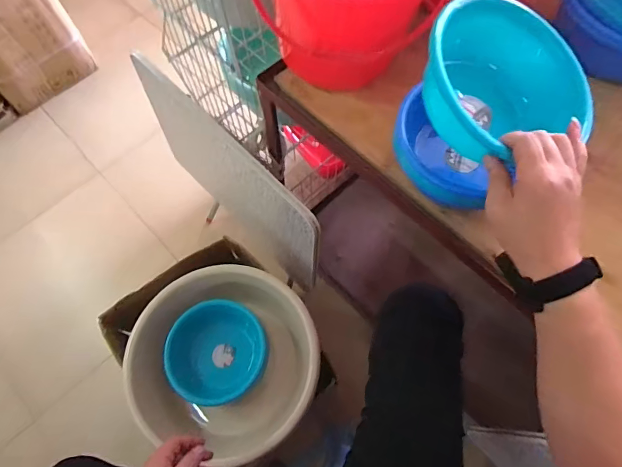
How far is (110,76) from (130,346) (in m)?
1.62

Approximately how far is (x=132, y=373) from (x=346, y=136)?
23.14 inches

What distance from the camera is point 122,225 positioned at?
1.44 m

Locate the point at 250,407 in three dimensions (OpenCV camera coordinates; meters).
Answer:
(-0.128, 0.362, 0.853)

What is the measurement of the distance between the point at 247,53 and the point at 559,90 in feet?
1.76

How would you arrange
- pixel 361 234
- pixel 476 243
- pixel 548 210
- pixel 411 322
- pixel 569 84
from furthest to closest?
pixel 361 234, pixel 411 322, pixel 476 243, pixel 569 84, pixel 548 210

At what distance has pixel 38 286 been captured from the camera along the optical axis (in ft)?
4.45

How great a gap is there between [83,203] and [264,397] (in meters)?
1.02

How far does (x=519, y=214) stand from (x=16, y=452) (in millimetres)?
1336

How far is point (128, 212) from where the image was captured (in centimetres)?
145.6

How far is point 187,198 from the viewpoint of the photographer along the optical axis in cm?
146.2

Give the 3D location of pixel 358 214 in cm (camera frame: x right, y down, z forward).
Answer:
(13.7, -5.7, 120.5)

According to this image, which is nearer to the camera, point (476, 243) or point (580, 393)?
point (580, 393)

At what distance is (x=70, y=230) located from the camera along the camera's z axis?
4.656 feet

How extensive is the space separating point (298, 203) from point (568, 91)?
1.398 ft

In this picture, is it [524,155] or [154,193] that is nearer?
[524,155]

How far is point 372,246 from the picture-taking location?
1225 mm

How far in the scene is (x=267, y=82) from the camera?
692 millimetres

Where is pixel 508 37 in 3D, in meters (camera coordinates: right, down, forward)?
(0.228, -0.227, 0.481)

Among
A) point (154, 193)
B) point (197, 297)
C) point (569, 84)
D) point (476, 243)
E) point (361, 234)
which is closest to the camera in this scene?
point (569, 84)

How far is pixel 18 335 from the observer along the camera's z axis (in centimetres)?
131.0

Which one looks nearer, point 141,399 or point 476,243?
point 476,243

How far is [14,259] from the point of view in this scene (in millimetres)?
1356
